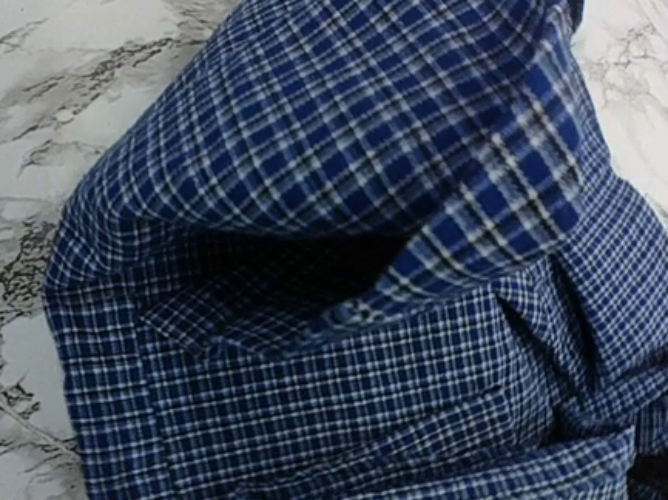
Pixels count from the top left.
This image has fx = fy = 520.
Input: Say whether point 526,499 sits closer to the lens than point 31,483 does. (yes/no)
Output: no
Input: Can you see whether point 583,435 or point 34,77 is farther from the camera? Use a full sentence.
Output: For point 583,435 versus point 34,77, the deeper object is point 583,435.
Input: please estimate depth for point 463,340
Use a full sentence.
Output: Point 463,340 appears at a camera distance of 7.3 inches.
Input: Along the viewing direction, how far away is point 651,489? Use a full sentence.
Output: Seen from the camera, point 651,489 lies at a depth of 7.8 inches.
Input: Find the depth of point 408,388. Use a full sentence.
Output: Looking through the camera, point 408,388 is about 7.0 inches away.
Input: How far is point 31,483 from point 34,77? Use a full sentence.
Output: Point 31,483 and point 34,77 are 5.5 inches apart.
